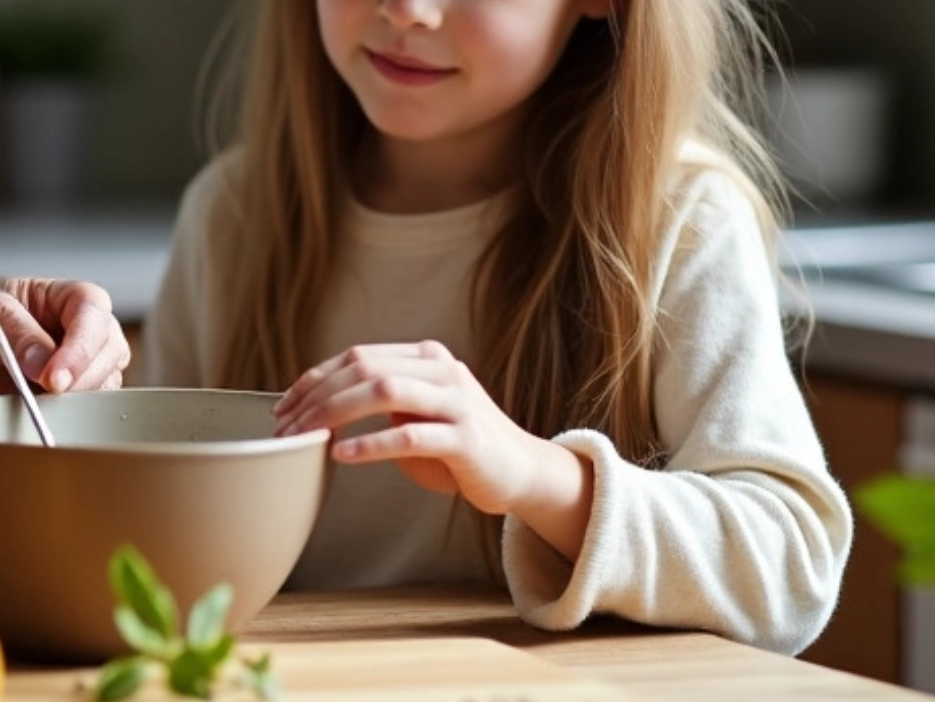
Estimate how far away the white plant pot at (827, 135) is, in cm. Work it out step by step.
Endpoints: (827, 66), (827, 204)
Actual size ≈ 14.6 cm
Apparent size = 204 - 66 = 138 px
Focal length ≈ 2910 px
Distance = focal length × actual size / apparent size = 2910 × 14.6 / 138 = 307.9 cm
